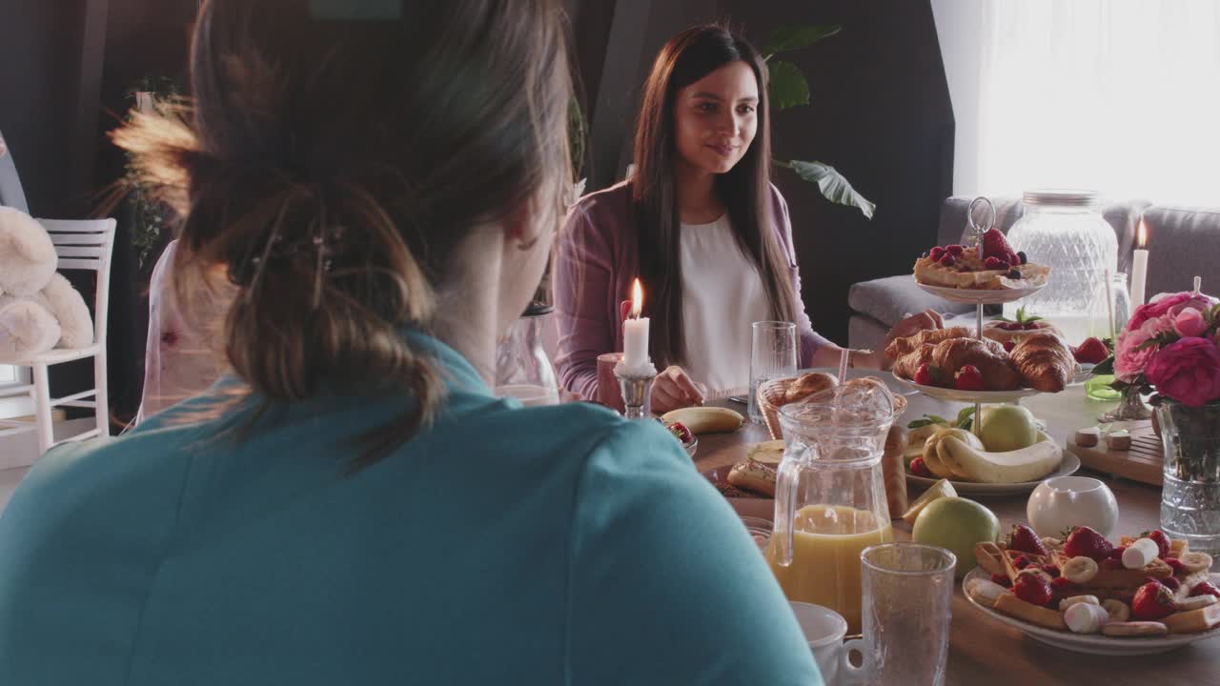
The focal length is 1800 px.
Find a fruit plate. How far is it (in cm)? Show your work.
Location: (1001, 487)
Endpoints: (907, 483), (1079, 469)
Span in pixels = √((1079 − 907)² + (483 − 469)²) = 173 px
Real span ≈ 20.3 cm
Distance = focal length × real span ÷ span in pixels = 1800 × 20.3 ÷ 173 = 211.2 cm
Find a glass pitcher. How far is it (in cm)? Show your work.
Location: (830, 498)
Endpoints: (818, 603), (846, 386)
Span in pixels = √((846 − 818)² + (603 − 386)²) = 219 px
Real span ≈ 21.6 cm
Distance = focal length × real span ÷ span in pixels = 1800 × 21.6 ÷ 219 = 177.5 cm
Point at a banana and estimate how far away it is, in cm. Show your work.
Location: (1005, 460)
Endpoints: (945, 451), (1060, 461)
Span in pixels = √((1060 − 945)² + (461 − 451)²) = 115 px
Real span ≈ 13.9 cm
Distance = focal length × real span ÷ span in pixels = 1800 × 13.9 ÷ 115 = 217.6 cm
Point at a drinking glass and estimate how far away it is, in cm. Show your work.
Location: (904, 615)
Endpoints: (894, 685), (914, 543)
Span in pixels = √((914 − 894)² + (685 − 543)²) = 143 px
Real span ≈ 13.0 cm
Distance = focal length × real span ÷ span in pixels = 1800 × 13.0 ÷ 143 = 163.6 cm
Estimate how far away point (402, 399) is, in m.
1.279
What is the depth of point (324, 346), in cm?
127.1
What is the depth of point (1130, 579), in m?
1.755
